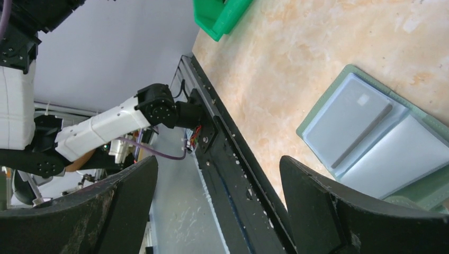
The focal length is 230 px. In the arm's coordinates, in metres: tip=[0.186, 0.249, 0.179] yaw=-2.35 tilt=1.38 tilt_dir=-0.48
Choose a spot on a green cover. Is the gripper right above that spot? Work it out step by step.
Green cover: pixel (428, 191)
Where the gripper would land: (350, 178)
Gap right in the picture ≈ 0.057 m
Gap up in the picture ≈ -0.017 m
Picture right, in the arm's axes = (cos(yaw), sin(yaw)) = (cos(-2.35), sin(-2.35)) = (-0.703, -0.711)
Picture up, in the arm's axes = (-sin(yaw), cos(yaw)) = (0.711, -0.703)
Move = gap right · picture right + gap up · picture up = 0.057 · (-0.703, -0.711) + (-0.017) · (0.711, -0.703) = (-0.052, -0.029) m
Target = tip + move = (0.186, 0.249) + (-0.052, -0.029) = (0.134, 0.220) m
Length of the move = √((-0.052)² + (-0.029)²) = 0.060 m
Lined up (within 0.02 m)? 0.060 ≥ 0.02, so no
